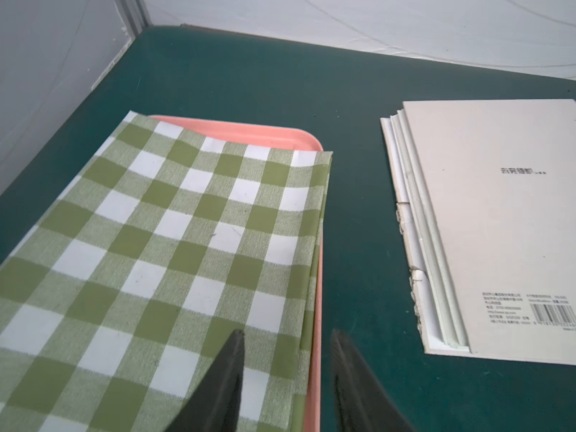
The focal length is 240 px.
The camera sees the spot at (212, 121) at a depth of 10.6 in.
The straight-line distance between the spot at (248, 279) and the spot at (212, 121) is 6.9 in.
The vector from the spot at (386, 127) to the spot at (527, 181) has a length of 5.9 in.
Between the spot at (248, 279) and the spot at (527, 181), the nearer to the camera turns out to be the spot at (248, 279).
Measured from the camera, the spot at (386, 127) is 11.2 in away.
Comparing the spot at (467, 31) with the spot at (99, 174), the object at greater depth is the spot at (467, 31).
